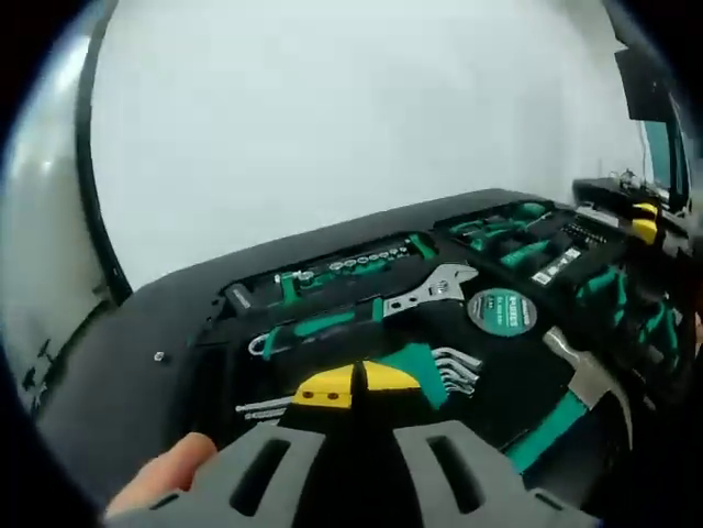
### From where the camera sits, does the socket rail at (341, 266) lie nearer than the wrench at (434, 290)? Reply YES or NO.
NO

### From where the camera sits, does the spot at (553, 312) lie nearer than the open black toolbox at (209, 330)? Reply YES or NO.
YES

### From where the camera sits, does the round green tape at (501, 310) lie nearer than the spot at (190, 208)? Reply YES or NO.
YES

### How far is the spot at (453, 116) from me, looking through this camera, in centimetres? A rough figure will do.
It's about 51 cm away.

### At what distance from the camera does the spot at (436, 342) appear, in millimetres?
About 132 mm.

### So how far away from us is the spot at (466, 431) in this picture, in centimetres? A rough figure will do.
The depth is 5 cm.

